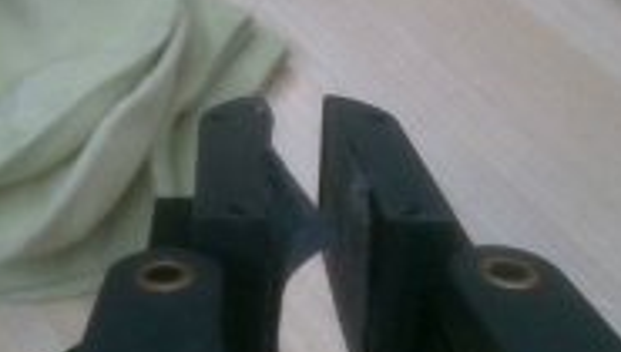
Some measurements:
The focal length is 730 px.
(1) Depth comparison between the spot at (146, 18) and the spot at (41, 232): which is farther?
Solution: The spot at (146, 18).
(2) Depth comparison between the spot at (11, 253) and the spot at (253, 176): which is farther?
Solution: The spot at (11, 253).
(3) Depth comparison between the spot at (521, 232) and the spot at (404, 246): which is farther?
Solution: The spot at (521, 232).
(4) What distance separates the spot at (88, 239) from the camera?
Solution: About 0.171 m.
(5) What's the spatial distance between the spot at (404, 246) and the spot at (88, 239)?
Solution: About 0.117 m.
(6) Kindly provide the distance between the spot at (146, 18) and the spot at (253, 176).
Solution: About 0.125 m.
